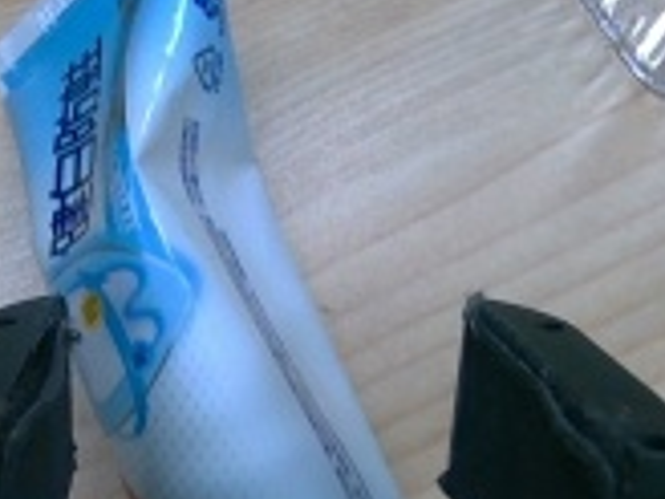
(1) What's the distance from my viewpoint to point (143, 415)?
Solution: Depth: 4.6 inches.
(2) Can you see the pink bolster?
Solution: No
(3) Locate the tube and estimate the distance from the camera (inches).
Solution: (237, 379), 4.6 inches
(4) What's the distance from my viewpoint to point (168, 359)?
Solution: Point (168, 359) sits about 4.6 inches away.
